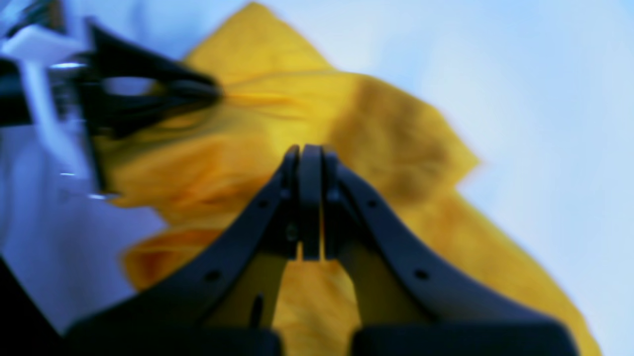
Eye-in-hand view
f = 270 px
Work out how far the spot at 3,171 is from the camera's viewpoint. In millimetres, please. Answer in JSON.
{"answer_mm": 273}

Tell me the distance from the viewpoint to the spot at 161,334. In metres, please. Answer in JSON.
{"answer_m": 0.039}

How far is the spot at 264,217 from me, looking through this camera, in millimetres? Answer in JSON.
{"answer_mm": 79}

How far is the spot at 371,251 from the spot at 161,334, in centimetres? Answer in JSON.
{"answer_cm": 5.0}

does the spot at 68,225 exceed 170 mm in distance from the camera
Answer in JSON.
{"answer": true}

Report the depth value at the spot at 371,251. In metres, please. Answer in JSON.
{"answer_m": 0.072}

